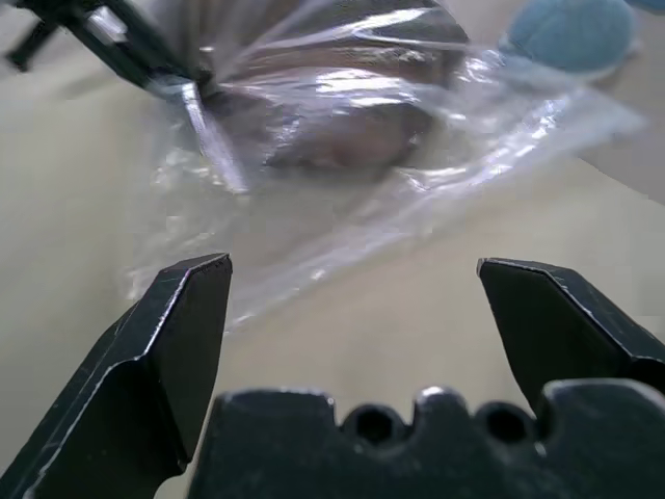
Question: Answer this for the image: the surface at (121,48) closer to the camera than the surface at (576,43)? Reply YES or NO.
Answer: YES

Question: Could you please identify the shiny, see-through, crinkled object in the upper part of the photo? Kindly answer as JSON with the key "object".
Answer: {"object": "clear plastic bag"}

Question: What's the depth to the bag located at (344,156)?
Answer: about 8.8 in

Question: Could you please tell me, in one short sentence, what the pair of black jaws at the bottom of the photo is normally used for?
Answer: They are normally used for gripping and picking up objects.

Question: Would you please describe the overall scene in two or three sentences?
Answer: A black gripper with its jaws open is seen from close up over a pale beige surface. Beyond it is crinkled, transparent plastic with something dark brownish in or behind it, and another black mechanical part reaches in at the upper left. A rounded blue object is partly visible in the upper right corner.

